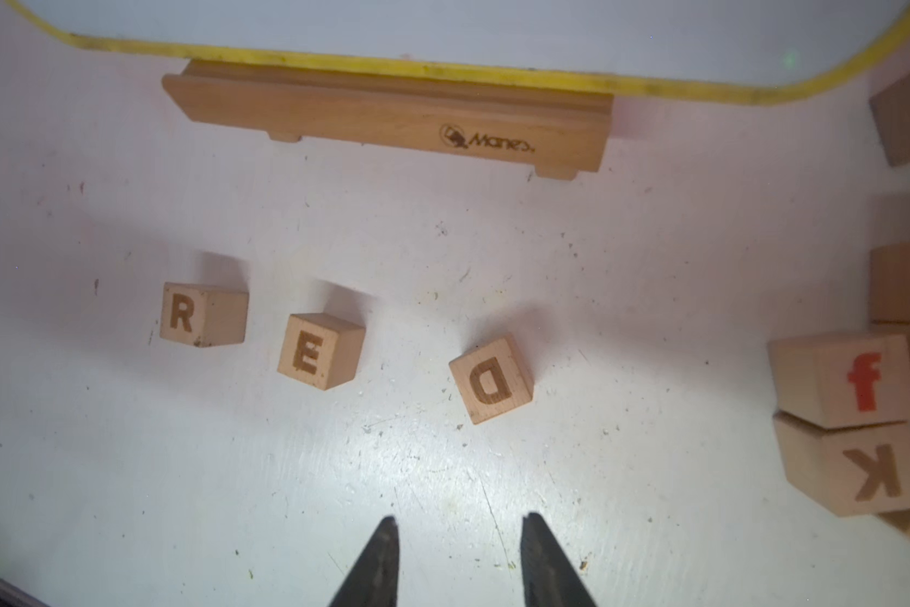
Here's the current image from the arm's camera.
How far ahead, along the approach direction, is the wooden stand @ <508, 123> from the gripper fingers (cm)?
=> 8.8 centimetres.
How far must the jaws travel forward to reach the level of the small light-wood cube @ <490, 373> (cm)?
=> 7.9 centimetres.
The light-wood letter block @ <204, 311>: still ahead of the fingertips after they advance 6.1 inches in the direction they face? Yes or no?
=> No.
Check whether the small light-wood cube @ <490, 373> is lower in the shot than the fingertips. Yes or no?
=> No.
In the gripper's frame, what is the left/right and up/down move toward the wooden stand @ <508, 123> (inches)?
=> 0.6 inches to the right; 3.5 inches up.
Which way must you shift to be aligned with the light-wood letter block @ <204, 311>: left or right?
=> Left.
